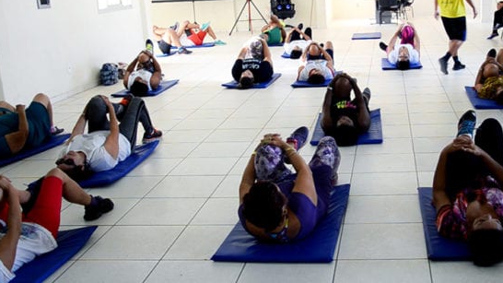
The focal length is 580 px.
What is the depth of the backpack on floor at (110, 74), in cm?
807.8
